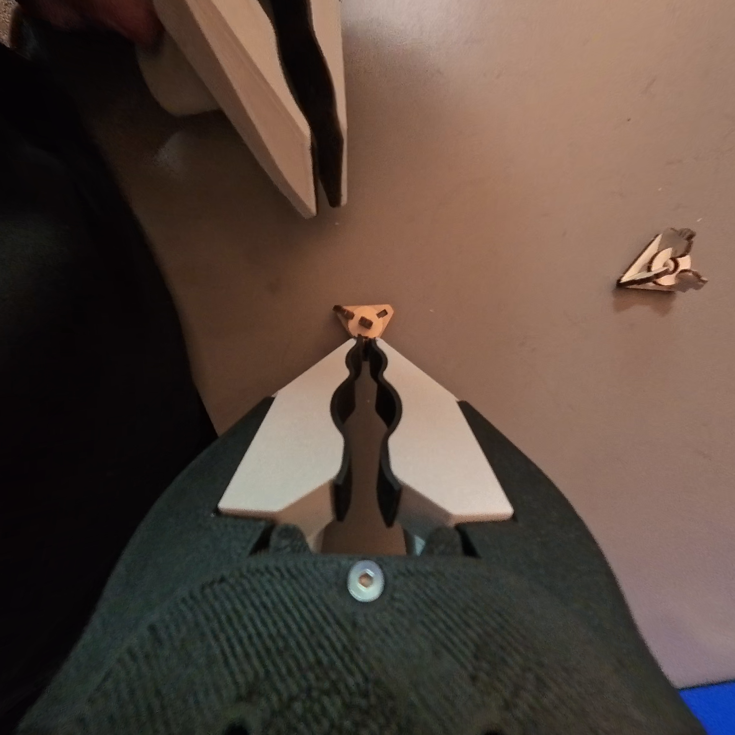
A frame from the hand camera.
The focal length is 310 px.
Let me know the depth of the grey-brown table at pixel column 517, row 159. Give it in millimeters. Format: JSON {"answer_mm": 148}
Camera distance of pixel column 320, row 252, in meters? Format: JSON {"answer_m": 0.159}
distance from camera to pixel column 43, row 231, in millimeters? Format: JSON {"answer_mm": 121}
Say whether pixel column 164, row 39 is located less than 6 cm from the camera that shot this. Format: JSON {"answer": false}
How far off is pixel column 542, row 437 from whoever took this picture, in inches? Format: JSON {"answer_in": 6.9}
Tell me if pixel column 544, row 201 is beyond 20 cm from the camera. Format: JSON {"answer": false}
